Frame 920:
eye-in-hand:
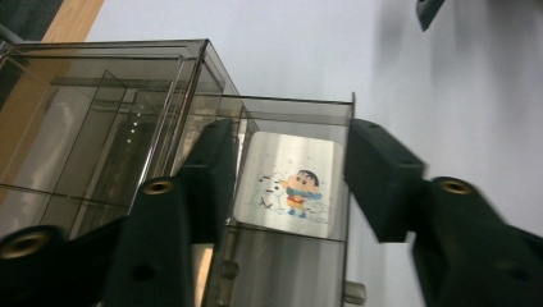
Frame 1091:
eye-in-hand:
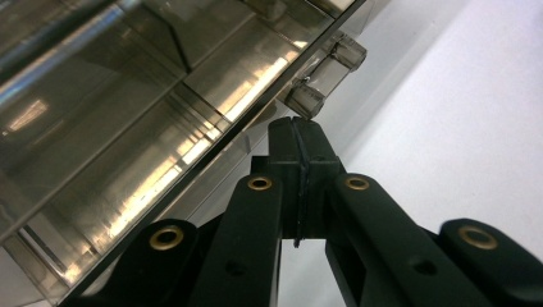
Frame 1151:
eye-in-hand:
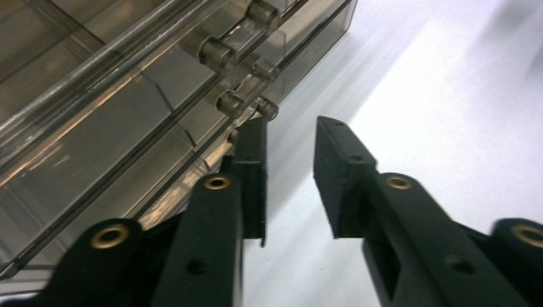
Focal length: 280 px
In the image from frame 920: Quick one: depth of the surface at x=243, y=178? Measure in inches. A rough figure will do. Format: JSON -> {"answer_in": 7}
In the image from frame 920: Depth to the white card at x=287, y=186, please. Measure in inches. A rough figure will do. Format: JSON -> {"answer_in": 6}
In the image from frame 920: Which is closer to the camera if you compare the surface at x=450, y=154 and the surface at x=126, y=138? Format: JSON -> {"answer": "surface at x=126, y=138"}
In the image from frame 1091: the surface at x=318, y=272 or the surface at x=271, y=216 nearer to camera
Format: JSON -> {"answer": "surface at x=271, y=216"}
